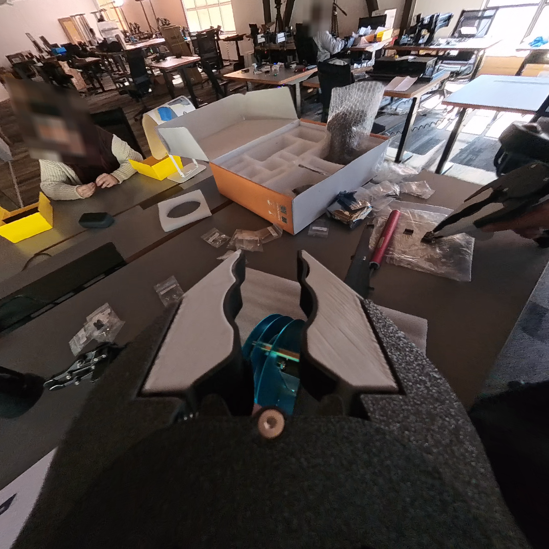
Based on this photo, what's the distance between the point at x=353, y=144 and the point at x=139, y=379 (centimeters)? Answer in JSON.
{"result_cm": 65.0}
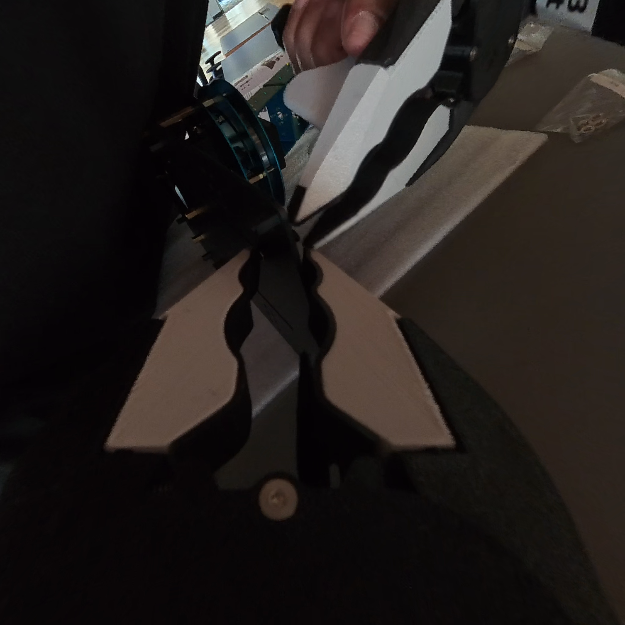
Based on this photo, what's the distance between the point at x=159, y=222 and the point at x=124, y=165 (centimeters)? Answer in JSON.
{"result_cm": 9.5}
